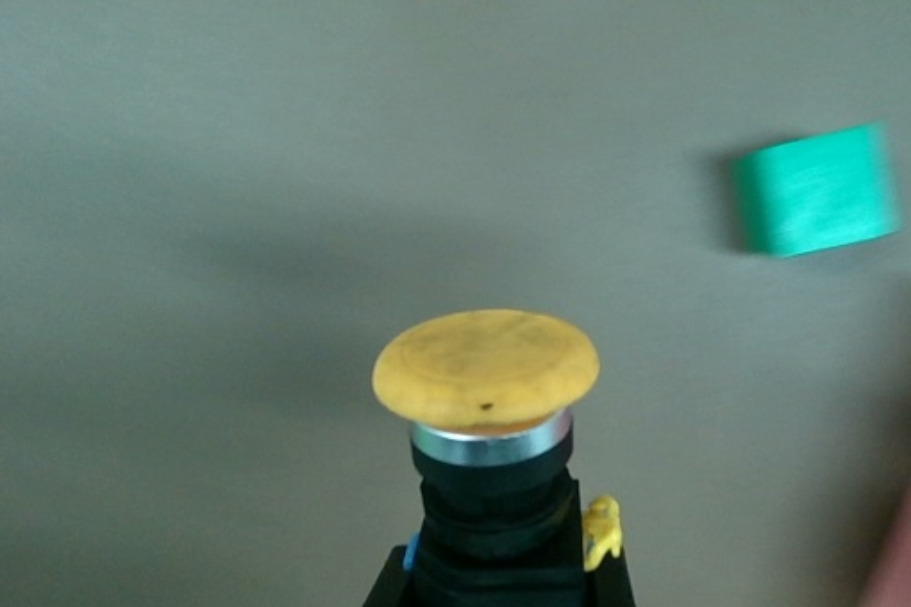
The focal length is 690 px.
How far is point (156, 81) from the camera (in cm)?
33.1
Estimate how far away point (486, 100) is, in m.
0.34
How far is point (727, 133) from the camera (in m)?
0.34
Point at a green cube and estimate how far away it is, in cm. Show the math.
Pixel: (811, 191)
Opposite edges: (742, 208), (891, 177)
Size in pixels = √((891 - 742)² + (208 - 177)²) = 152 px
Real size ≈ 6.4 cm
Depth = focal length · real size / size in pixels = 690 · 6.4 / 152 = 29.1 cm
